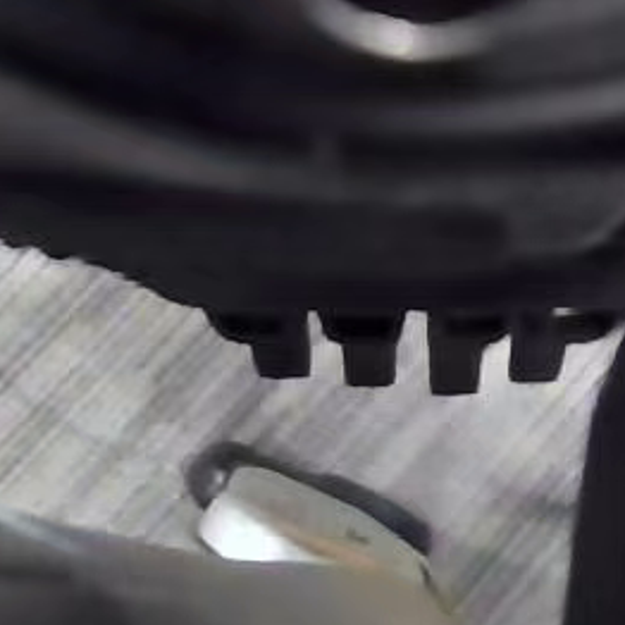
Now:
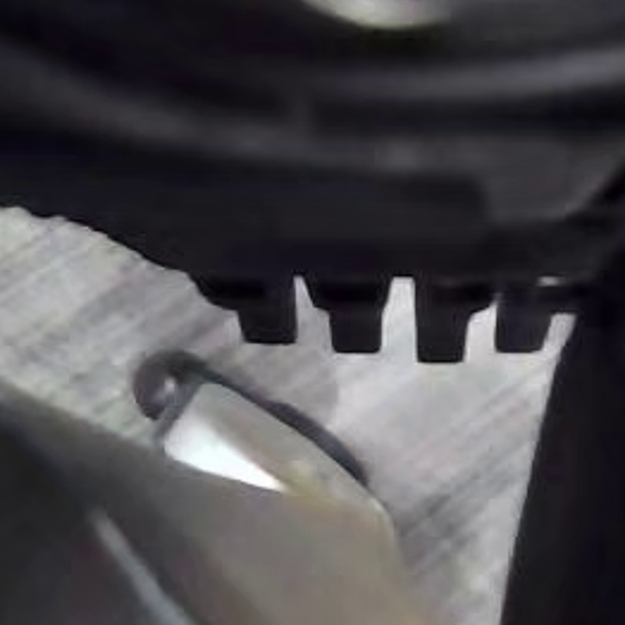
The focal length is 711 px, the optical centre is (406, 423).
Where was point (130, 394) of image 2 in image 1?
[182, 493]
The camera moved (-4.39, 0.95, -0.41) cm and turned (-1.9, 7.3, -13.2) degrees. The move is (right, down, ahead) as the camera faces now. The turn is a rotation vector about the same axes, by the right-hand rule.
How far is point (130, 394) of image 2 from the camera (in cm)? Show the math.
Match in image 1: (182, 493)
Lens distortion: small
Without the rotation = (182, 493) rotated by (1.9, -7.3, 13.2) degrees = (71, 406)
Parallax in x = 71 - 130 = -59 px
Pixels from centre = 71 - 406 = -335 px
Depth = (focal length * move right - pixels from centre * move ahead) / parallax = (711 * (-4.39) - (-335) * (-0.41)) / (-59) = (-3121.29 - 137.35) / (-59) = -3258.64 / (-59) = 55.2 cm
